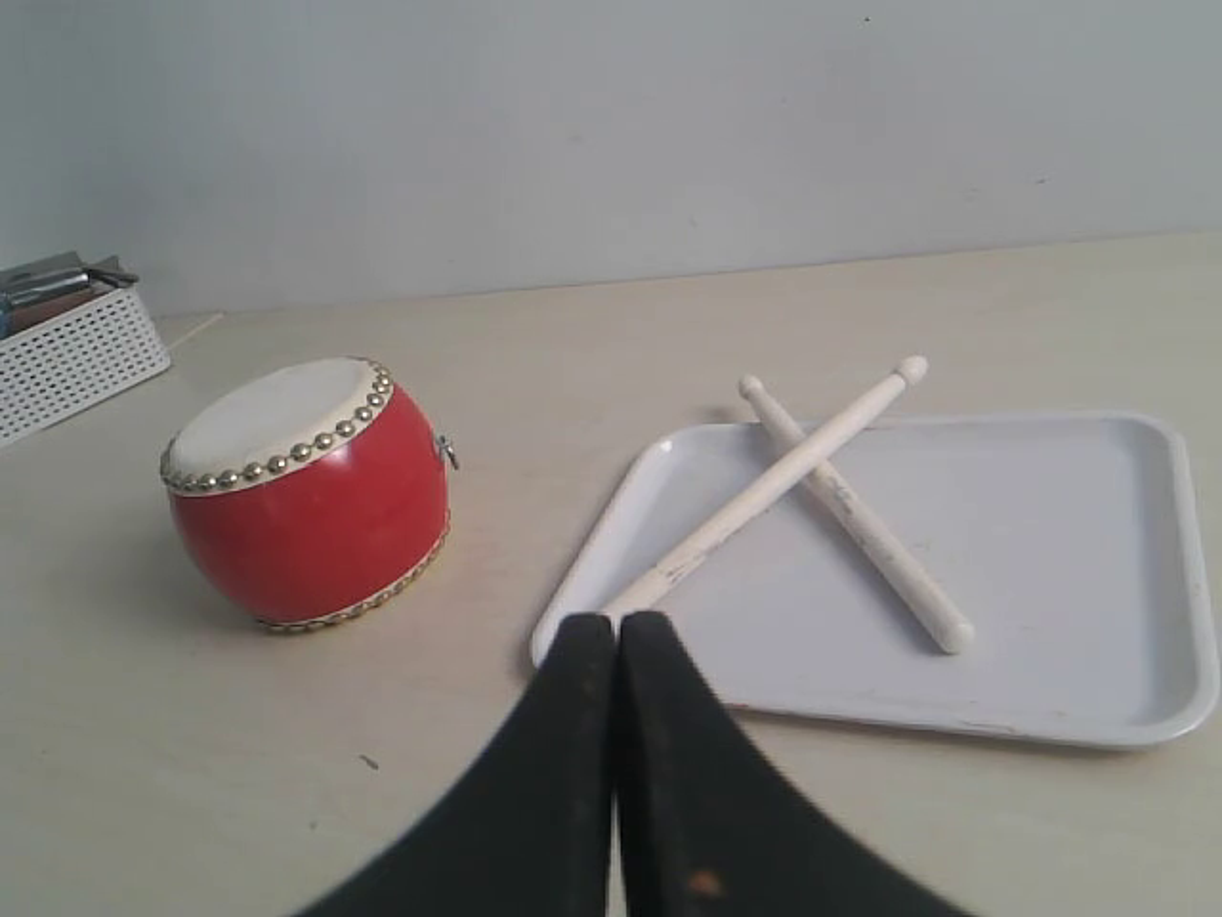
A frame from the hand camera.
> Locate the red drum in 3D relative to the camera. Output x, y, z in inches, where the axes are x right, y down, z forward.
(-5.6, 1.1, 17.3)
